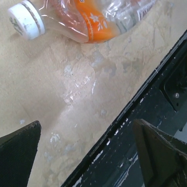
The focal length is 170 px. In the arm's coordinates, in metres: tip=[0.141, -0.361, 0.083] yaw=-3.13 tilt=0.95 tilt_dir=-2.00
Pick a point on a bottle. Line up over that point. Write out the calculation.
Bottle: pixel (86, 19)
Going straight down, the gripper lands at: (61, 112)
Error right in the image: about 0.008 m
Error up in the image: about 0.101 m
Image right, in the arm's axes = (cos(yaw), sin(yaw)) = (cos(-3.13), sin(-3.13)) = (-1.000, -0.012)
Image up, in the arm's axes = (-sin(yaw), cos(yaw)) = (0.012, -1.000)
Move = error right * image right + error up * image up = 0.008 * (-1.000, -0.012) + 0.101 * (0.012, -1.000) = (-0.007, -0.101) m
New position = tip + move = (0.141, -0.361) + (-0.007, -0.101) = (0.134, -0.462) m
Distance to move = sqrt((-0.007)^2 + (-0.101)^2) = 0.101 m
Lined up before moving (within 0.02 m)? 0.101 >= 0.02, so no
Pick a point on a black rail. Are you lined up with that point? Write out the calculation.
Black rail: pixel (149, 117)
Going straight down, the gripper lands at: (61, 112)
Error right in the image: about 0.155 m
Error up in the image: about -0.016 m
Image right, in the arm's axes = (cos(yaw), sin(yaw)) = (cos(-3.13), sin(-3.13)) = (-1.000, -0.012)
Image up, in the arm's axes = (-sin(yaw), cos(yaw)) = (0.012, -1.000)
Move = error right * image right + error up * image up = 0.155 * (-1.000, -0.012) + (-0.016) * (0.012, -1.000) = (-0.155, 0.014) m
New position = tip + move = (0.141, -0.361) + (-0.155, 0.014) = (-0.014, -0.347) m
Distance to move = sqrt((-0.155)^2 + 0.014^2) = 0.156 m
Lined up (within 0.02 m)? 0.156 >= 0.02, so no
